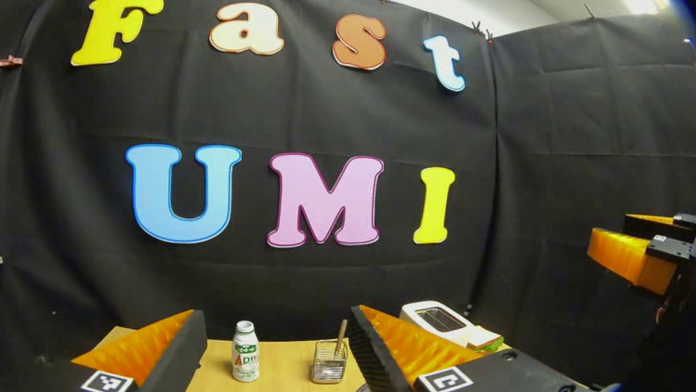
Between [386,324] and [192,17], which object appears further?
[192,17]

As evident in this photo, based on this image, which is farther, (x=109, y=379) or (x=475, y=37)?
(x=475, y=37)

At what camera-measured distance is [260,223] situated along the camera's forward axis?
81.5 cm

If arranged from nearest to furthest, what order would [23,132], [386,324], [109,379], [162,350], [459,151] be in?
[109,379]
[162,350]
[386,324]
[23,132]
[459,151]

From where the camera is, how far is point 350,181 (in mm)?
910

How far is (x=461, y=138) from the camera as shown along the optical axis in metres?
1.085

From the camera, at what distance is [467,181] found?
110.1cm

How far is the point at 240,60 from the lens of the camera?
766 millimetres

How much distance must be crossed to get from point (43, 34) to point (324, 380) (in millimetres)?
1484

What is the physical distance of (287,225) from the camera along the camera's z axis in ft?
2.769

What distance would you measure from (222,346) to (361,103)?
0.943 m

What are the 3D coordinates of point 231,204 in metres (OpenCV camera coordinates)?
(-0.320, 0.031, 0.782)

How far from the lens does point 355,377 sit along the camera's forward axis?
626mm

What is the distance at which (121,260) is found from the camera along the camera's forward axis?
649 mm

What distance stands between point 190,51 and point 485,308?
1.539m

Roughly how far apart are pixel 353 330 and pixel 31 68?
45.88 inches

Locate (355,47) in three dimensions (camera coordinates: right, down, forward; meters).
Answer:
(0.055, -0.571, 0.915)

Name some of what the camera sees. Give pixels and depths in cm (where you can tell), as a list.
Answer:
- toaster (439, 319): 67.7 cm
- wire holder (329, 362)
- small white bottle (246, 350): 53.9 cm
